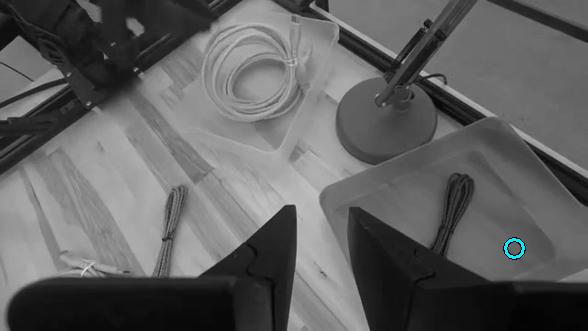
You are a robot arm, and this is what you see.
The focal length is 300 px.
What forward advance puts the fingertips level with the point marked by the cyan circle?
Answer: Close to 21.2 cm.
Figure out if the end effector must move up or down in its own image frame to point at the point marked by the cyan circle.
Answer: Head down to aim at the point marked by the cyan circle.
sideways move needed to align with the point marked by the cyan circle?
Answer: Probably 25.9 cm right.
